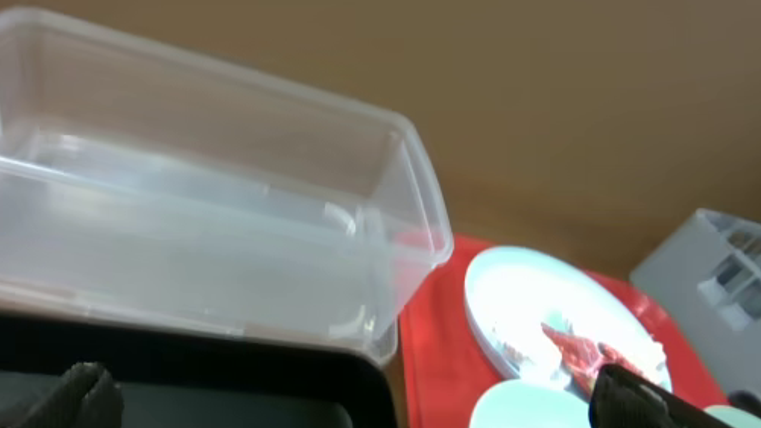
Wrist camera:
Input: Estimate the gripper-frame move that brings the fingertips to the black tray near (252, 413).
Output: 2.3 in to the left / 6.0 in down / 5.1 in forward
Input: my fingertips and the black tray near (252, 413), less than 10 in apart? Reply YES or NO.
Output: YES
